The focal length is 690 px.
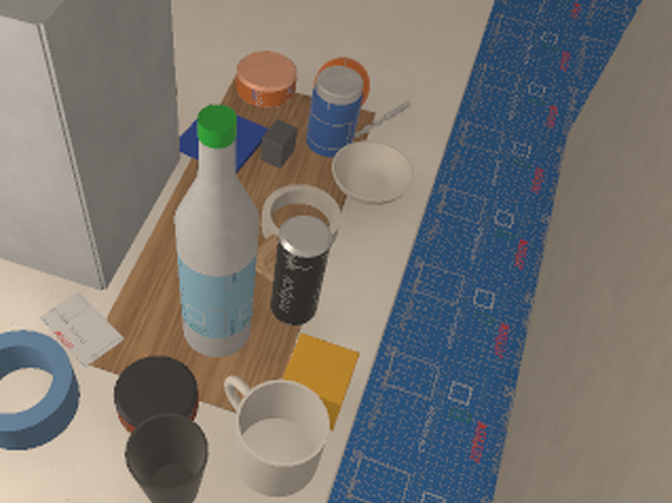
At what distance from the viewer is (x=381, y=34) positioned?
1135 millimetres

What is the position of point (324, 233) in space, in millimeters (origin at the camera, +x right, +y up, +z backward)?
(-13, 16, -696)

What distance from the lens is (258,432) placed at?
2.268 ft

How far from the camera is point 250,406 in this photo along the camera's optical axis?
25.69 inches

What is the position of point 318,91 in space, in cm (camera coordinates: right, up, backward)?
(-2.6, 19.3, -88.6)

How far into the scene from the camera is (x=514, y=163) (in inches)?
83.65

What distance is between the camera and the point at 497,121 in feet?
7.313

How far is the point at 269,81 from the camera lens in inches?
38.55

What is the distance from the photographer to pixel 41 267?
0.773m

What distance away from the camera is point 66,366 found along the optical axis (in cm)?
65.9

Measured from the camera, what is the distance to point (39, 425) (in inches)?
24.52
